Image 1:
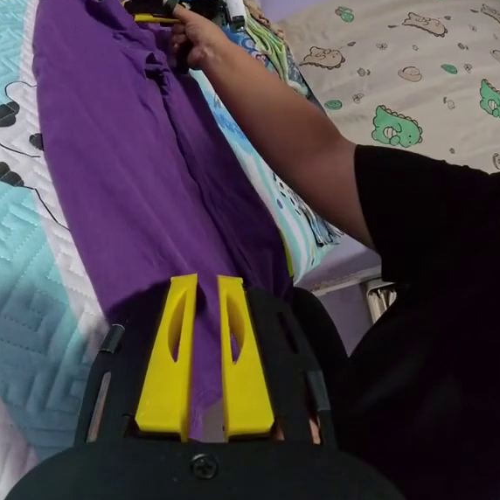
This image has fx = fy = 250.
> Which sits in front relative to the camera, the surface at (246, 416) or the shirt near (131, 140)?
I'd say the surface at (246, 416).
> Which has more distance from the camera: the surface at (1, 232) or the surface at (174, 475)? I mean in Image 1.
The more distant is the surface at (1, 232).
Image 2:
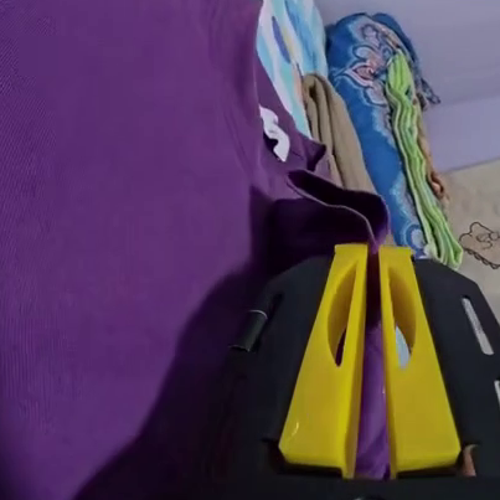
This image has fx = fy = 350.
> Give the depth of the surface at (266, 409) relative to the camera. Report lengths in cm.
I'd say 7.3 cm.
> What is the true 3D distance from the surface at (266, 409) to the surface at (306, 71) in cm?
approx 61.9 cm
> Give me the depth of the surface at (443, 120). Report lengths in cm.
Its depth is about 126.3 cm.
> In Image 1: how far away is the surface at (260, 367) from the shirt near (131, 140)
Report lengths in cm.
Around 21.9 cm, point to point.
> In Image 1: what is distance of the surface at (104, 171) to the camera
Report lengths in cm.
Somewhere near 15.8 cm.
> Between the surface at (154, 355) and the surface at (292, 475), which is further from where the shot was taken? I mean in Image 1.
Farther: the surface at (154, 355)
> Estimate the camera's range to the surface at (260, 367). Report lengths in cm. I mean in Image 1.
Somewhere near 7.5 cm.
